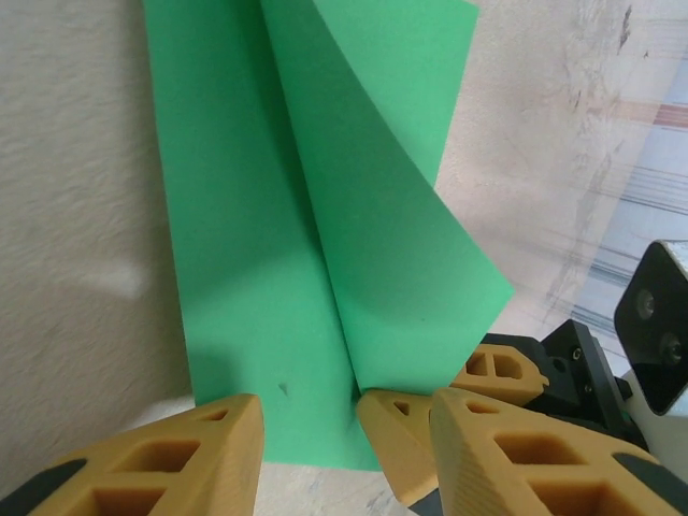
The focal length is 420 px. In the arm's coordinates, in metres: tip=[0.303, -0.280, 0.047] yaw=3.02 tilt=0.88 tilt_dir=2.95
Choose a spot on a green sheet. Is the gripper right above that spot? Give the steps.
Green sheet: pixel (333, 284)
Going straight down, the gripper lands at: (266, 356)
Error right in the picture: about 0.023 m
Error up in the picture: about 0.012 m
Picture right, in the arm's axes = (cos(yaw), sin(yaw)) = (cos(3.02), sin(3.02)) = (-0.993, 0.121)
Picture up, in the arm's axes = (-sin(yaw), cos(yaw)) = (-0.121, -0.993)
Move = error right * picture right + error up * picture up = 0.023 * (-0.993, 0.121) + 0.012 * (-0.121, -0.993) = (-0.024, -0.009) m
New position = tip + move = (0.303, -0.280) + (-0.024, -0.009) = (0.279, -0.289) m
Distance to move = sqrt((-0.024)^2 + (-0.009)^2) = 0.026 m
Lined up (within 0.02 m)? 0.026 >= 0.02, so no
